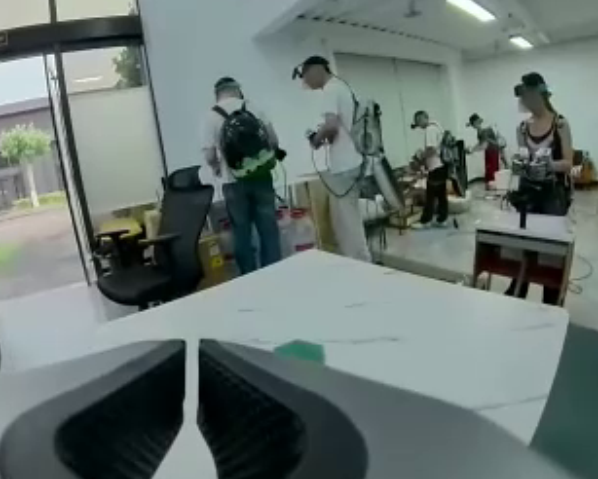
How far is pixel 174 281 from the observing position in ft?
4.933

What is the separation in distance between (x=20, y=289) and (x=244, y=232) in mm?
2669

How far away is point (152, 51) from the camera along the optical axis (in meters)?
2.320

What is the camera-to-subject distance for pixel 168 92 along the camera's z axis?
8.240 ft

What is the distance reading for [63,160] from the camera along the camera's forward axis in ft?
6.836

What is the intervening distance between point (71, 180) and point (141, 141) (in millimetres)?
824

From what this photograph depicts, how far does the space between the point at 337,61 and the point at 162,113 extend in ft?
8.032

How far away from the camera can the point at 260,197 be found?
207.6 centimetres

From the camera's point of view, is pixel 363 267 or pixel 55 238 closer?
pixel 363 267

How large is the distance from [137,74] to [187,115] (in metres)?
0.710

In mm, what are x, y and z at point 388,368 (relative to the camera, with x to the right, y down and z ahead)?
(146, 200, 471)

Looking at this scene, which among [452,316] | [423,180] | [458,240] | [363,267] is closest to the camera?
[452,316]

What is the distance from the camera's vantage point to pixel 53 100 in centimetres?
190.3

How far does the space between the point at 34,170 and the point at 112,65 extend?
142.7cm

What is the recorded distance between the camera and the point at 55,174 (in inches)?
89.56

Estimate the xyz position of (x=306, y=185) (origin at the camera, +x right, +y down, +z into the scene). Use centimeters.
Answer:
(8.5, -50.4, 285.3)

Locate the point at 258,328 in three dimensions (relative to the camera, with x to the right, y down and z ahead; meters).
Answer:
(-0.076, 0.180, 0.594)

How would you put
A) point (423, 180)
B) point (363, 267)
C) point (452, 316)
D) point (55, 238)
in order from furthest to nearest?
point (423, 180) → point (55, 238) → point (363, 267) → point (452, 316)

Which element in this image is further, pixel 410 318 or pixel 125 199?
pixel 125 199

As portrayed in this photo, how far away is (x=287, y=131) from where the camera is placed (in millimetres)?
3280

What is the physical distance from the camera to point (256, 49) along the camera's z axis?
287.1cm

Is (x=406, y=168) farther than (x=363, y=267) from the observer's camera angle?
Yes

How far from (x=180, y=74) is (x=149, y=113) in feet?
1.728
